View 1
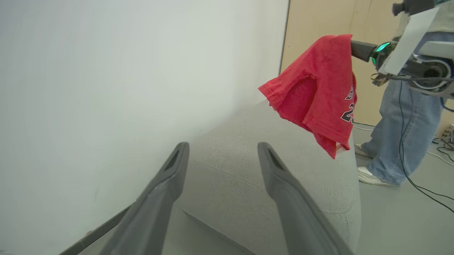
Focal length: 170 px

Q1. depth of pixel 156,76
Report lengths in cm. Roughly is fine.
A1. 70 centimeters

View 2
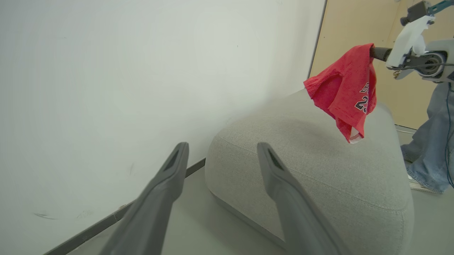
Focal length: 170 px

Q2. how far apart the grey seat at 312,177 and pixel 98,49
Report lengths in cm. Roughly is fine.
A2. 66 centimeters

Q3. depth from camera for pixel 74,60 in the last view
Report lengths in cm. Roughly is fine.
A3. 42 centimeters

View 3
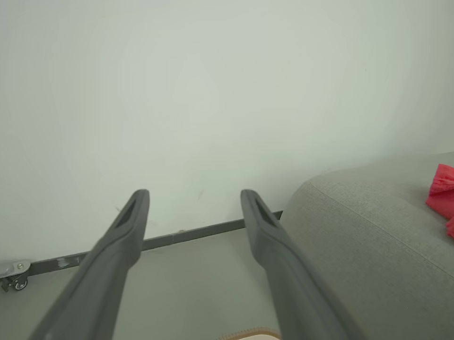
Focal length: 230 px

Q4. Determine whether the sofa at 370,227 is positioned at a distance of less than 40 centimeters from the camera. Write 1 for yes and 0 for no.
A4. 0

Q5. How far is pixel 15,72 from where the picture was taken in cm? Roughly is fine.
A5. 46 centimeters

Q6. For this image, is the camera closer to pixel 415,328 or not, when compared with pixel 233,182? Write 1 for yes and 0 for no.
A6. 1

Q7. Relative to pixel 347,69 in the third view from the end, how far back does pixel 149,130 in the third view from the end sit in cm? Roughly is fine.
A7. 46 centimeters

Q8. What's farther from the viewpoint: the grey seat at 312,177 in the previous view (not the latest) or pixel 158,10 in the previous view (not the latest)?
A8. pixel 158,10 in the previous view (not the latest)

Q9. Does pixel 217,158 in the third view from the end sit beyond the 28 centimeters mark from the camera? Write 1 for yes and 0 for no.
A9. 1

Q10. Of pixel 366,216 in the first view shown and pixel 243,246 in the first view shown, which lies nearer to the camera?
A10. pixel 243,246 in the first view shown

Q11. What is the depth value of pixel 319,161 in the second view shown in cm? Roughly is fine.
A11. 44 centimeters

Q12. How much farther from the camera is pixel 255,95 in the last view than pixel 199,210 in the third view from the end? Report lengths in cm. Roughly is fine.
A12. 17 centimeters

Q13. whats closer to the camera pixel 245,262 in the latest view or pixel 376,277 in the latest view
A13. pixel 376,277 in the latest view

